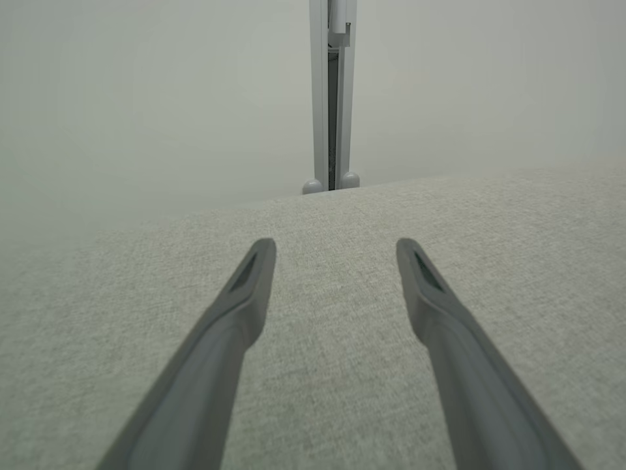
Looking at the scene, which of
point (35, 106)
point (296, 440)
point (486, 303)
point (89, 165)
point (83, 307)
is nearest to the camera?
point (296, 440)

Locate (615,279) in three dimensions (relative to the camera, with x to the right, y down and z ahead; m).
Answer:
(0.162, 0.024, 0.152)

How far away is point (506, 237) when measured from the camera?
0.195m

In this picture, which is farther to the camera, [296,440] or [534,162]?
[534,162]

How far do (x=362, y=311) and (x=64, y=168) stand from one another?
21.33 inches

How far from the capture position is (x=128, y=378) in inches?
5.05

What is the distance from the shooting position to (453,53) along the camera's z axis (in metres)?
0.572

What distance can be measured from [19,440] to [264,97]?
19.84 inches

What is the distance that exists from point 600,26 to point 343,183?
2.226ft

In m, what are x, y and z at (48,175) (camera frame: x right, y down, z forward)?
(-0.392, -0.088, 0.496)

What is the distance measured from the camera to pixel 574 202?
23.4 cm

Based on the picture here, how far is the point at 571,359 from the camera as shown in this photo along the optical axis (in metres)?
0.117

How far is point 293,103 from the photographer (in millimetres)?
537

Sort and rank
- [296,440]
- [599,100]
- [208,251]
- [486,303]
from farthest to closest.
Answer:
[599,100] → [208,251] → [486,303] → [296,440]

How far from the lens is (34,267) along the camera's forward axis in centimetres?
20.4

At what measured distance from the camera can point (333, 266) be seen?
0.180 m

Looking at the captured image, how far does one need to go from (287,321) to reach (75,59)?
0.500 m

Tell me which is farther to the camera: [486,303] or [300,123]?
[300,123]

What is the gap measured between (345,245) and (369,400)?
0.329 feet

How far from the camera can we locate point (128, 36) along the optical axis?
17.19 inches

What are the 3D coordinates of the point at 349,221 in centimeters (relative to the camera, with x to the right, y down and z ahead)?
(2.6, -1.0, 22.8)

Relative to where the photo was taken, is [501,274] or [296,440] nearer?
[296,440]

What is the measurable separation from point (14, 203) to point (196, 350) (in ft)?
1.997
